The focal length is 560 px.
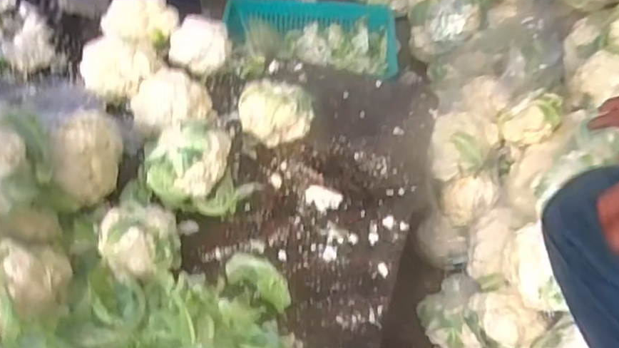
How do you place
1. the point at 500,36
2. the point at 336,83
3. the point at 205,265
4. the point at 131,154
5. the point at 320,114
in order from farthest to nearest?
1. the point at 500,36
2. the point at 336,83
3. the point at 320,114
4. the point at 131,154
5. the point at 205,265

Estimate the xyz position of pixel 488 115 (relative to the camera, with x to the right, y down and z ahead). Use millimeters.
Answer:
(450, -146, 1433)

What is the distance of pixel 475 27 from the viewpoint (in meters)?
1.912

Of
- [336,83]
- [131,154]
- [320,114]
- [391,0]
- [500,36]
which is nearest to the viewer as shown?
[131,154]

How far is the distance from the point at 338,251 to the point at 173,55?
0.660m

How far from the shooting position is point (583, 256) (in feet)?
1.966

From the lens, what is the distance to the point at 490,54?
5.994ft

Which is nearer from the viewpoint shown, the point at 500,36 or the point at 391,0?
the point at 500,36

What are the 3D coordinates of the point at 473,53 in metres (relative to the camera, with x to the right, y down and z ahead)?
(0.536, -0.395, 1.859)

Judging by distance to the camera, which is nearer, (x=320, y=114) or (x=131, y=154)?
(x=131, y=154)

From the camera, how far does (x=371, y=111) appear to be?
1.375 meters

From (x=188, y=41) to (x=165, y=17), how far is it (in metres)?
0.094

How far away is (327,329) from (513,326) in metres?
0.390

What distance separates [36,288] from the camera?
0.858 meters

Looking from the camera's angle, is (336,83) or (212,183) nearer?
(212,183)

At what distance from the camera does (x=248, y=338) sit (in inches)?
35.04

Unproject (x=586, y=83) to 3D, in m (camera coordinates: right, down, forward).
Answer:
(0.640, -0.209, 1.324)

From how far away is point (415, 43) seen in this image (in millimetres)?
2053

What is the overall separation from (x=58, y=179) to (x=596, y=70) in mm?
1167

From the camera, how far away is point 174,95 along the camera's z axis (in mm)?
1196

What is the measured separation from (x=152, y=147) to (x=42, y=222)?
235mm

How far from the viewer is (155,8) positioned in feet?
4.611

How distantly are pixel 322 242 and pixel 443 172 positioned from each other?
0.406 metres
